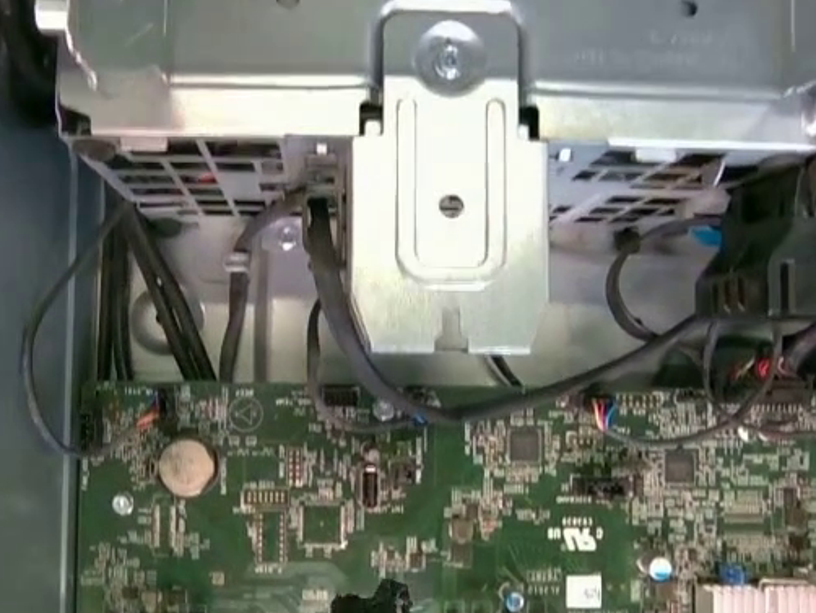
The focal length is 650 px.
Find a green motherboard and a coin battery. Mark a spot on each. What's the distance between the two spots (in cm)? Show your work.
Green motherboard: at (329, 506), depth ≈ 23.8 cm
Coin battery: at (189, 464), depth ≈ 23.1 cm
Difference across the image ≈ 5.3 cm
Depth difference = 23.8 - 23.1 = 0.7 cm
Straight-line distance = √(difference across the image² + depth difference²) = √(5.3² + 0.7²) = 5.3 cm
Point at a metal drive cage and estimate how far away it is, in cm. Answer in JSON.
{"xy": [449, 200], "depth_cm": 16.1}
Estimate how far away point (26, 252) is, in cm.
19.9
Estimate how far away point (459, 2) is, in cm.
16.0
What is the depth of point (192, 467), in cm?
23.1
